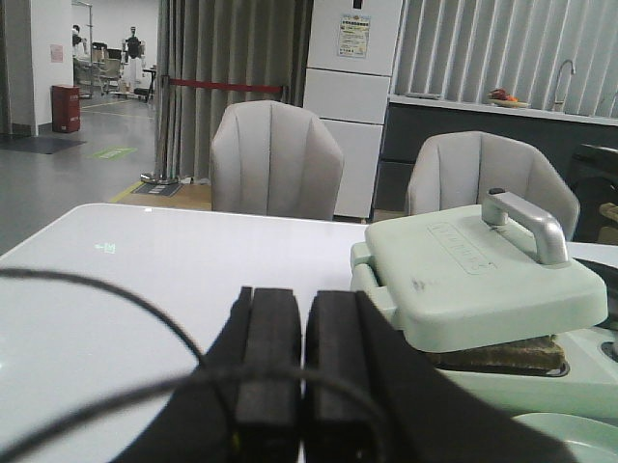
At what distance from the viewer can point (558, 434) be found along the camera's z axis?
392 mm

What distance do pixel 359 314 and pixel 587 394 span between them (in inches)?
15.07

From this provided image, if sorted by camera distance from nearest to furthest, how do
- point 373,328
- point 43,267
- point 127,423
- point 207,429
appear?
1. point 207,429
2. point 373,328
3. point 127,423
4. point 43,267

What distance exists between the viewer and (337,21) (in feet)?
10.154

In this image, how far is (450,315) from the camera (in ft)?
1.230

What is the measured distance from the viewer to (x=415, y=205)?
1.320 m

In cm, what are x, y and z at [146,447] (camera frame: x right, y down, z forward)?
(-2.2, 3.2, 6.4)

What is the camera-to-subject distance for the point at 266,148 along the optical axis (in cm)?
175.7

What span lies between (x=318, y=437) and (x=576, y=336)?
1.538 ft

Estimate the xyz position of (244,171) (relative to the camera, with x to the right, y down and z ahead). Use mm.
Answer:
(-235, -141, 1710)

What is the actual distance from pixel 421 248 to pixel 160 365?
0.925ft

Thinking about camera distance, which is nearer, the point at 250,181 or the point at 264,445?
the point at 264,445

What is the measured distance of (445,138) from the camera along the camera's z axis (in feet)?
4.668

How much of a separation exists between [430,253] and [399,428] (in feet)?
1.404

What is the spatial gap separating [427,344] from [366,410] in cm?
32.4

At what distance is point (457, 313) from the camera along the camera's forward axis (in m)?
0.375

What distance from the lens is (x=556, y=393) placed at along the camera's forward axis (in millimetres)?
390

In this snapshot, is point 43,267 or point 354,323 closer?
point 354,323

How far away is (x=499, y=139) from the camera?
4.730ft

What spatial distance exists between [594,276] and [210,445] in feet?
1.333

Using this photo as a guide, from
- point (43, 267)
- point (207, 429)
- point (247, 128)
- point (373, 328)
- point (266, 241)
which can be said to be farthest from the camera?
point (247, 128)

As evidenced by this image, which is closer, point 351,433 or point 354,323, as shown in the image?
point 351,433

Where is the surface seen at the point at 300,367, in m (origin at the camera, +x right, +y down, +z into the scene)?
(-0.002, 0.027, 0.080)
